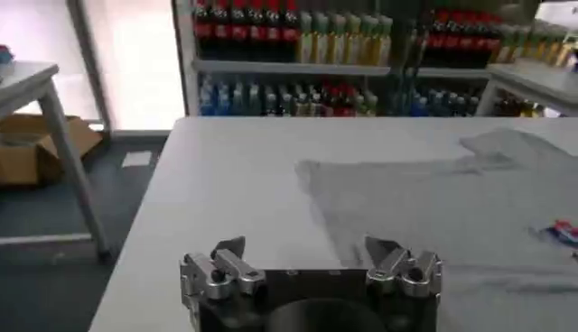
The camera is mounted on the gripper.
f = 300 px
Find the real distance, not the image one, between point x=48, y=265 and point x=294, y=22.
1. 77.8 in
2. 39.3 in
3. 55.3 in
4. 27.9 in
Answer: 3. 55.3 in
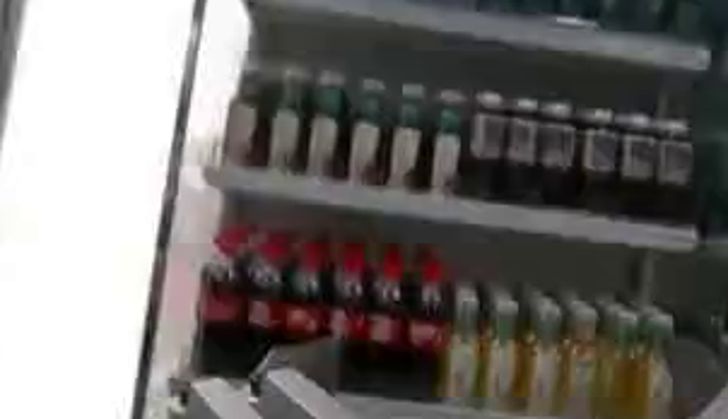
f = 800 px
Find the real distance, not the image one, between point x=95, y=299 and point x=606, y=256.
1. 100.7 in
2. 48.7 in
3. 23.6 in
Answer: 2. 48.7 in
